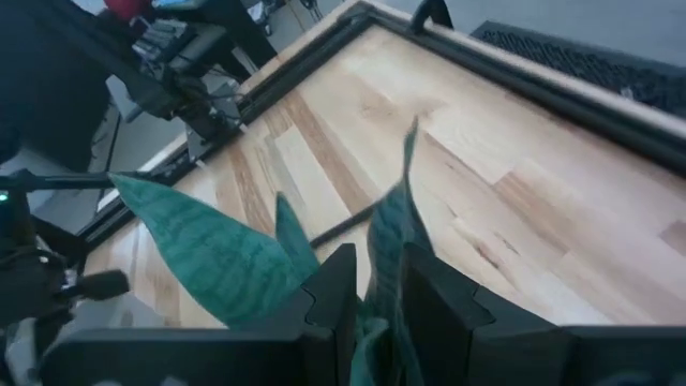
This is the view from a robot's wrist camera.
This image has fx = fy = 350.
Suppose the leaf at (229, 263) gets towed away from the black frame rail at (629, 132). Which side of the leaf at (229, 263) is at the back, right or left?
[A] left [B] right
[B]
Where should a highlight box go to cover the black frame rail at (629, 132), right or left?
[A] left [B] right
[B]
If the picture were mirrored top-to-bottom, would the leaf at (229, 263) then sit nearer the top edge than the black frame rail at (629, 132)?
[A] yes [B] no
[A]
